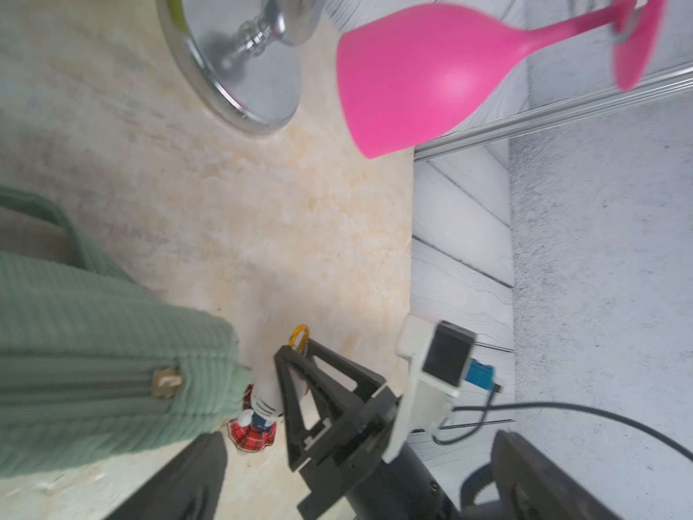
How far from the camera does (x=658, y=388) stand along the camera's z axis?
468 mm

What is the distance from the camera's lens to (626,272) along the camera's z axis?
521 mm

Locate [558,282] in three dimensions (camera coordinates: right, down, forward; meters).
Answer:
(0.427, 0.043, 0.578)

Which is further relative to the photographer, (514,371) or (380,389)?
(514,371)

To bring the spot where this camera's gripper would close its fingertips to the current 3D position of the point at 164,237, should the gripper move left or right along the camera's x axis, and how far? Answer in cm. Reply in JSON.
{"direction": "left", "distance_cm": 14.6}

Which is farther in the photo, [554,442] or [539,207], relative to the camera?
[539,207]

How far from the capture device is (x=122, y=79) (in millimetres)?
218

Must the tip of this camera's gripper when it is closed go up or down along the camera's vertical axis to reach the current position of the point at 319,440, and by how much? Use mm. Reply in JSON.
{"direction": "down", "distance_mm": 52}

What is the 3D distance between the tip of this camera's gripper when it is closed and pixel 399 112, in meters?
0.18

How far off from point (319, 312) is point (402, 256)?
31.3 cm

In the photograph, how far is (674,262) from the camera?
48.7 centimetres

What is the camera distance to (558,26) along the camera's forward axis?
0.572 ft

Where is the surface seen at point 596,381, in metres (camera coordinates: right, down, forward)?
(0.456, 0.208, 0.516)

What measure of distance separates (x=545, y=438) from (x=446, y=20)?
0.67m

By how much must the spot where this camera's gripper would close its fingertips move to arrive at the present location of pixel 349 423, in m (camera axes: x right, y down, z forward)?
(0.001, 0.039, 0.082)

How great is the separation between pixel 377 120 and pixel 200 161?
6.44 inches

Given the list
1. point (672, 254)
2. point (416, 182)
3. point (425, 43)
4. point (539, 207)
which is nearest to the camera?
point (425, 43)

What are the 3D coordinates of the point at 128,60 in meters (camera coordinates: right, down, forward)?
(-0.160, -0.137, 0.222)

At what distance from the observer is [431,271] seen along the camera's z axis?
0.68 m

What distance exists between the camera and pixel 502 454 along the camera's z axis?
0.09 meters

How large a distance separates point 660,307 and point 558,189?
0.857 ft

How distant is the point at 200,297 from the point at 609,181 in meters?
0.72

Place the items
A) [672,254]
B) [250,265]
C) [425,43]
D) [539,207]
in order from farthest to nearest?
[539,207], [672,254], [250,265], [425,43]

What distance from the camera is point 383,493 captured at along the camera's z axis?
17.0 cm

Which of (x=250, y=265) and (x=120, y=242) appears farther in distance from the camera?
(x=250, y=265)

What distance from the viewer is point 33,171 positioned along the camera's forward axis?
0.17 m

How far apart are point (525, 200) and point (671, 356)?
1.156 feet
